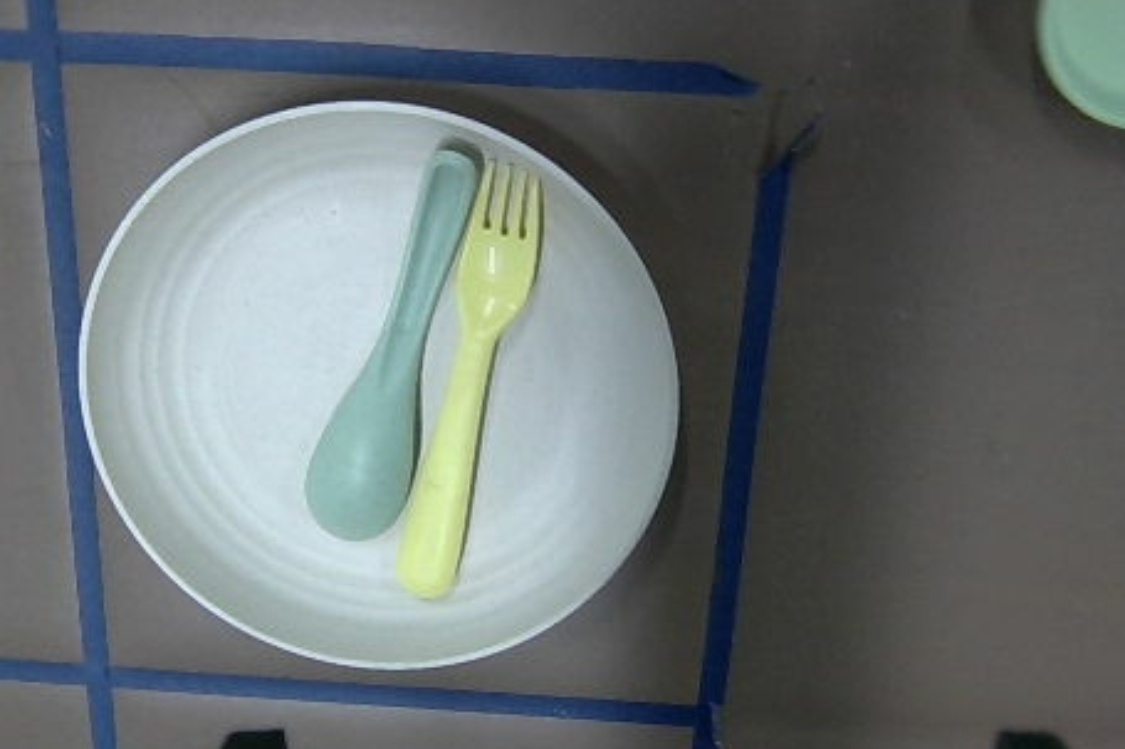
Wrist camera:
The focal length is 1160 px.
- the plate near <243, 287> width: 0.21 m
